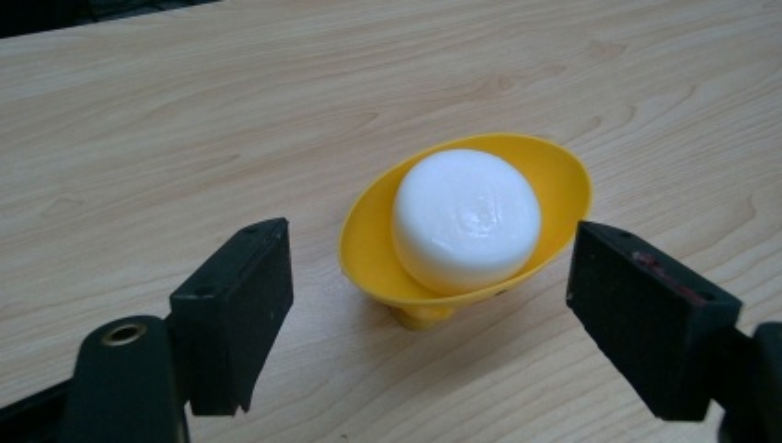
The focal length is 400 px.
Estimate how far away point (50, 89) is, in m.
0.28
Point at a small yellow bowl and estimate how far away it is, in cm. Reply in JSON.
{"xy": [552, 170], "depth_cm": 20.4}
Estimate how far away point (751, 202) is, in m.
0.26
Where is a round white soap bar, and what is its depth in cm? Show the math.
Location: (465, 205)
Endpoints: (393, 222), (539, 222)
Size in pixels = 539 - 393 = 146 px
Real size: about 6.2 cm
Distance from the camera = focal length * real size / size in pixels = 400 * 6.2 / 146 = 17.0 cm
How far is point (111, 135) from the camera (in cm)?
26.0
